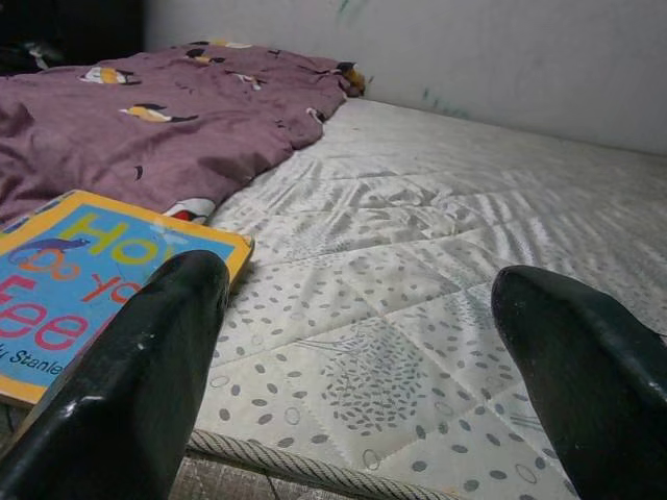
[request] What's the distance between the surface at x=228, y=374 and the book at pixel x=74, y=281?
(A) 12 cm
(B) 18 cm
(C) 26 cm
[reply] A
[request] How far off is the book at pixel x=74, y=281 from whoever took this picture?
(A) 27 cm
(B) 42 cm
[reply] A
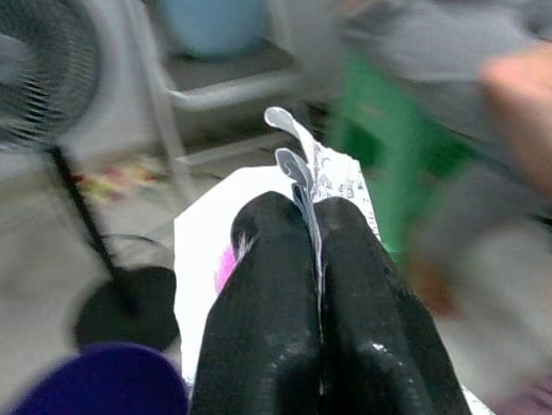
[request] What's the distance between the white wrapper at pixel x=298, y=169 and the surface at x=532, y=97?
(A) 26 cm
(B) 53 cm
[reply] B
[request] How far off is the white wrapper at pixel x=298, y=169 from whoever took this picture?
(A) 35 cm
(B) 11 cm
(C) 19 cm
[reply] B
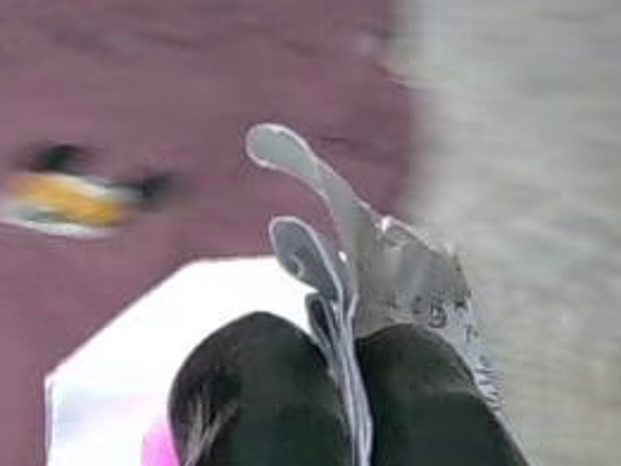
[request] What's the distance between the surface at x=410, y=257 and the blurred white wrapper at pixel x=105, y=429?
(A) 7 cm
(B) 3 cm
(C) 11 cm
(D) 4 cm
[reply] D
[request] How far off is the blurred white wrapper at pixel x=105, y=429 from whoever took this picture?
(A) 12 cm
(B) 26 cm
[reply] A
